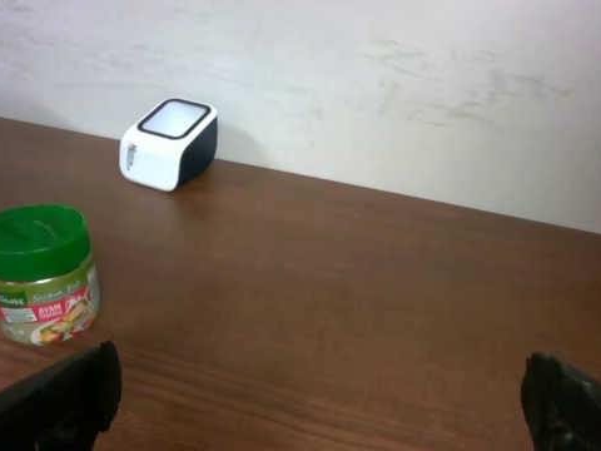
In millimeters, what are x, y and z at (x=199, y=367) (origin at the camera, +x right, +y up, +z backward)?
(-74, -104, -300)

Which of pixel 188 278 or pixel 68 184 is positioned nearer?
pixel 188 278

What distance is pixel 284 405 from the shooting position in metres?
0.281

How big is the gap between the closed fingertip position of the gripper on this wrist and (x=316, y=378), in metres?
0.225

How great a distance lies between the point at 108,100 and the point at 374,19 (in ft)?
1.387

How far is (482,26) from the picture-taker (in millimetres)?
502

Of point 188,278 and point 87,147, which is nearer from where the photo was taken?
point 188,278

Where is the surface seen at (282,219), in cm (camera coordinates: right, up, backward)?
(-2.2, 0.7, -50.7)

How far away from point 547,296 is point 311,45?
428mm

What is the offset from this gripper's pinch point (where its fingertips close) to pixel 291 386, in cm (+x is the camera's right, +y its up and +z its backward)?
(-0.9, -8.3, -20.1)

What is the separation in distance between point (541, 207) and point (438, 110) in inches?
8.57

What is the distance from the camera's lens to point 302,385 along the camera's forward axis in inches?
11.71

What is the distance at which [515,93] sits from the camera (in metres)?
0.531

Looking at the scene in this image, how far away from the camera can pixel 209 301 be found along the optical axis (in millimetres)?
363

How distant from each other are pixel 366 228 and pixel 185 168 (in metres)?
0.245

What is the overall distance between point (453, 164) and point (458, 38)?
0.563ft

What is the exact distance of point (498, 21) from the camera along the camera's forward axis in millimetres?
496

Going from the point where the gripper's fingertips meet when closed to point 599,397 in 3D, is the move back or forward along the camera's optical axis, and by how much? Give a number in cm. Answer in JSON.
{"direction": "back", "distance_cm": 2.6}

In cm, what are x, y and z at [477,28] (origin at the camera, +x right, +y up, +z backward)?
(22.4, 24.9, -50.4)

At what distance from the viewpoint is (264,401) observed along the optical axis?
28.2cm

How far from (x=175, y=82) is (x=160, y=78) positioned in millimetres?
24

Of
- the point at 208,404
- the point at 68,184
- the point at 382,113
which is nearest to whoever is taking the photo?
the point at 208,404

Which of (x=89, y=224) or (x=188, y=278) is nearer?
(x=188, y=278)

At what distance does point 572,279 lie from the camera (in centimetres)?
47.6

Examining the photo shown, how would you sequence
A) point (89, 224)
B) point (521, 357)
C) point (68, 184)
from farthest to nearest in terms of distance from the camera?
point (68, 184) → point (89, 224) → point (521, 357)

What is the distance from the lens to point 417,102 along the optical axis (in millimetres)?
559

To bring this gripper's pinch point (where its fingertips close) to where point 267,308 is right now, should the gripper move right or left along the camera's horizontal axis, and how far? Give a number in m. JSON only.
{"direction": "left", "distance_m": 0.032}
